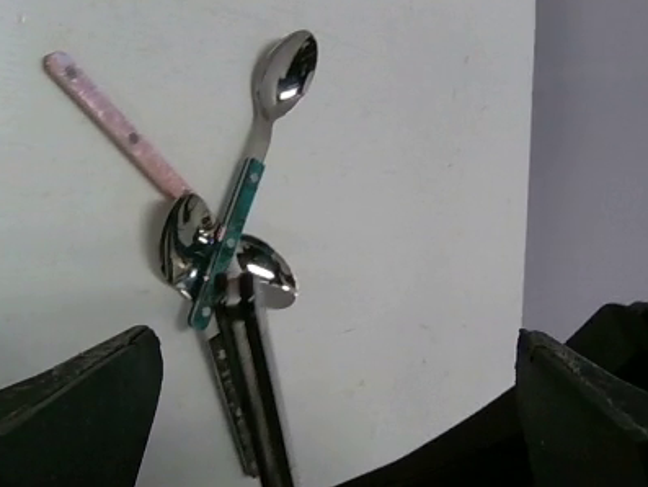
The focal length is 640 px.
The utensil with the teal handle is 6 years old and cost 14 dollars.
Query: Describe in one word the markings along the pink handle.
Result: Dots
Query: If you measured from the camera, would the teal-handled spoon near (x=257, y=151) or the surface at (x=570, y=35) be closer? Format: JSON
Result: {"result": "teal-handled spoon near (x=257, y=151)"}
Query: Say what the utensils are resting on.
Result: A white surface
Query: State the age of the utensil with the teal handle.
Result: The utensil with the teal handle is 6 years old.
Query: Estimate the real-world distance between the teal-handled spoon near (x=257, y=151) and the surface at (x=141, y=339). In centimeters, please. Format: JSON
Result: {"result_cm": 31.1}
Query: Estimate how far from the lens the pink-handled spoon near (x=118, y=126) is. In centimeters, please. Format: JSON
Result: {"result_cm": 35.5}
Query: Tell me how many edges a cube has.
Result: Twelve edges
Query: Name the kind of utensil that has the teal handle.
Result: A spoon
